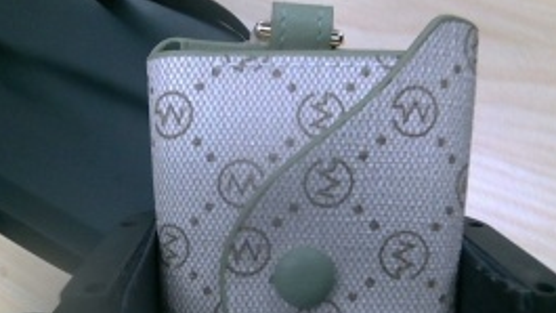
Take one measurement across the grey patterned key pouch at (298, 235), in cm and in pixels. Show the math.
True size ≈ 5.3 cm
Opposite edges: (158, 235), (460, 235)
Size in the image = 460 − 158 = 302 px
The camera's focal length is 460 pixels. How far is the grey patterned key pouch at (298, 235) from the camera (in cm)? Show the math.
Depth = focal length × true size ÷ size in the image = 460 × 5.3 ÷ 302 = 8.1 cm
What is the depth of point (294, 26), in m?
0.081
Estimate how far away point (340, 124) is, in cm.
7.4
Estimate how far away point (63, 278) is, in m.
0.259
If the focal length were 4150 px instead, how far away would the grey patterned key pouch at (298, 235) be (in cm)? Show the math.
Depth = focal length × true size ÷ size in the image = 4150 × 5.3 ÷ 302 = 72.8 cm
